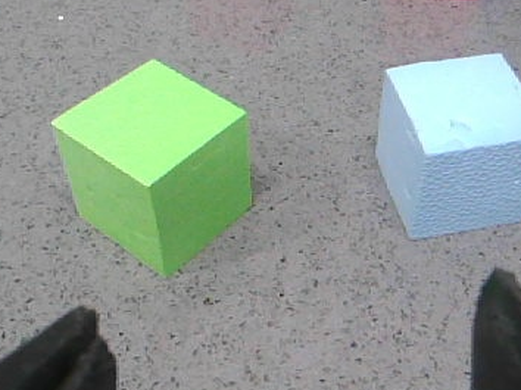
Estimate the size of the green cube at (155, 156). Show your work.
True size ≈ 8.3 cm
Endpoints: (99, 92), (221, 230)
Apparent size = √((221 - 99)² + (230 - 92)²) = 184 px
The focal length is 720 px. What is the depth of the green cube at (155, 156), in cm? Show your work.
Depth = focal length × true size / apparent size = 720 × 8.3 / 184 = 32.5 cm
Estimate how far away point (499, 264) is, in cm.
34.2
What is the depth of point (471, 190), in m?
0.332
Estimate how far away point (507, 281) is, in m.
0.110
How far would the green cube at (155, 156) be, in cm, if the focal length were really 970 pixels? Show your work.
Depth = focal length × true size / apparent size = 970 × 8.3 / 184 = 43.8 cm
